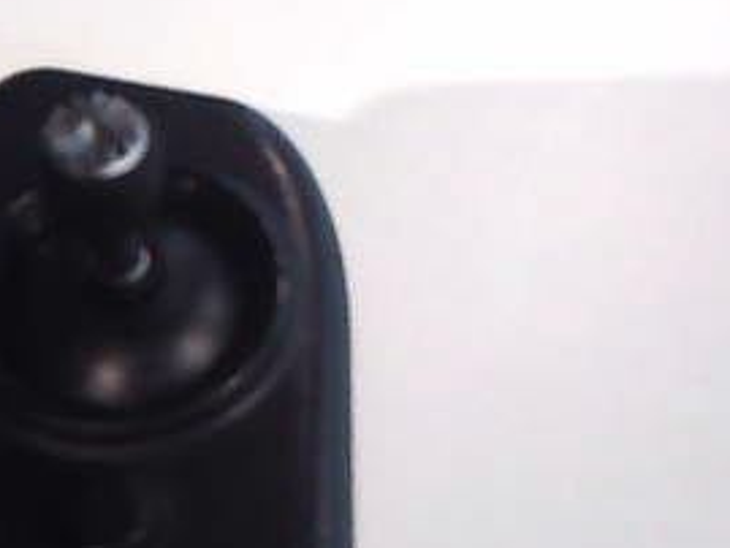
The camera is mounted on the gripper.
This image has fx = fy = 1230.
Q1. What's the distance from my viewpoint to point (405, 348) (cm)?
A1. Depth: 14.7cm.

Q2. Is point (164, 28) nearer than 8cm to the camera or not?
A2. no

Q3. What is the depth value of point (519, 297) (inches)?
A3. Roughly 6.0in.

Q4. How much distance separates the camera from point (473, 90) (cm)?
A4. I'd say 17.1cm.

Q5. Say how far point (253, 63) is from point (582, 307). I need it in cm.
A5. Around 5.7cm, point to point.

